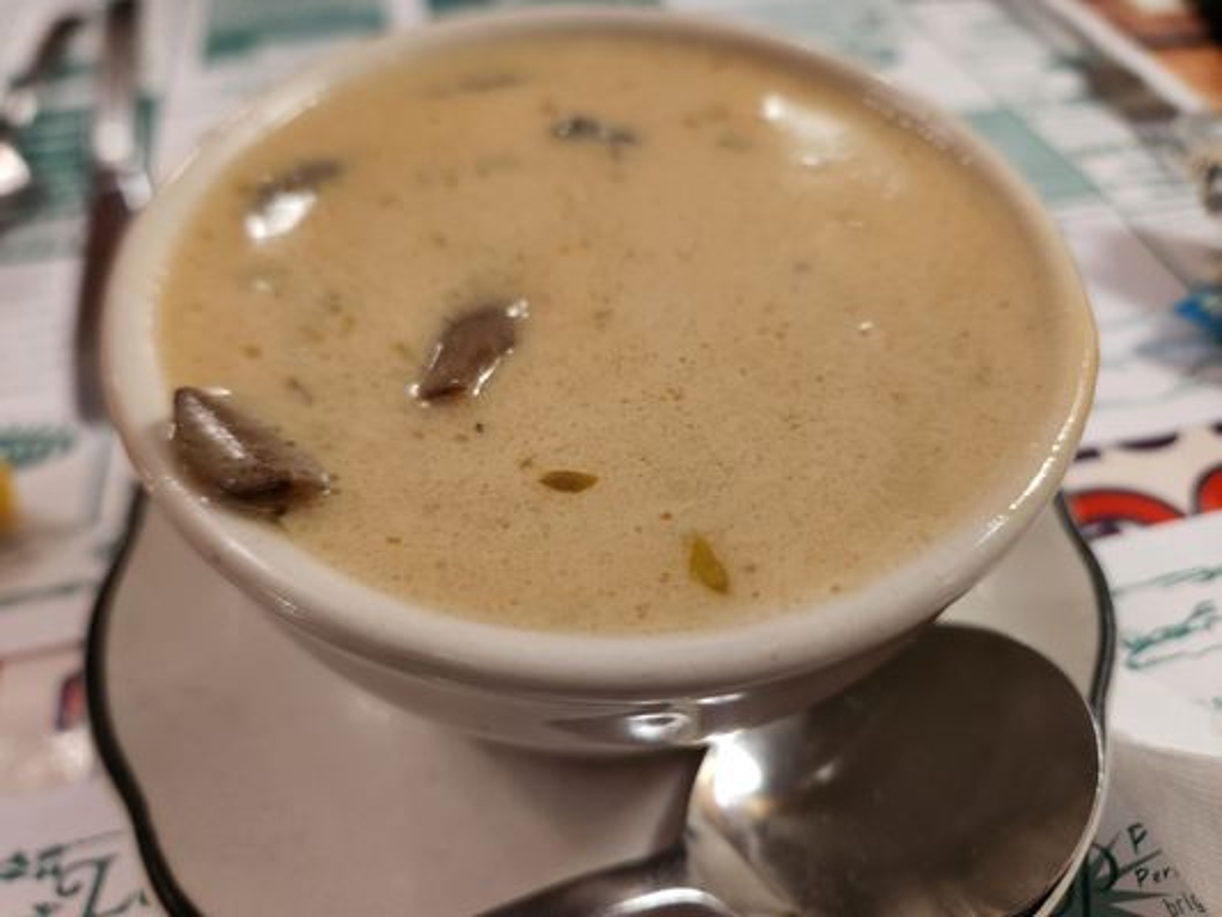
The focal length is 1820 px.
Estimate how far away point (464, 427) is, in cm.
19.9
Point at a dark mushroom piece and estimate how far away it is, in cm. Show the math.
Location: (241, 455)
Opposite edges: (175, 411), (312, 498)
Apparent size = sqrt((312 - 175)^2 + (498 - 411)^2) = 162 px
Actual size: about 1.7 cm
Distance = focal length * actual size / apparent size = 1820 * 1.7 / 162 = 19.1 cm
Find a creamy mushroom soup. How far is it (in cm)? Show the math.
Location: (613, 335)
Opposite edges: (159, 315), (1081, 349)
Apparent size = sqrt((1081 - 159)^2 + (349 - 315)^2) = 923 px
Actual size: about 10.7 cm
Distance = focal length * actual size / apparent size = 1820 * 10.7 / 923 = 21.1 cm
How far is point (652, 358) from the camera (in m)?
0.21
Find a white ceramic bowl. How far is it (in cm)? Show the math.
Location: (558, 663)
Opposite edges: (111, 395), (977, 574)
Apparent size = sqrt((977 - 111)^2 + (574 - 395)^2) = 884 px
Actual size: about 8.7 cm
Distance = focal length * actual size / apparent size = 1820 * 8.7 / 884 = 17.9 cm
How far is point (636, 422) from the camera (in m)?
0.20
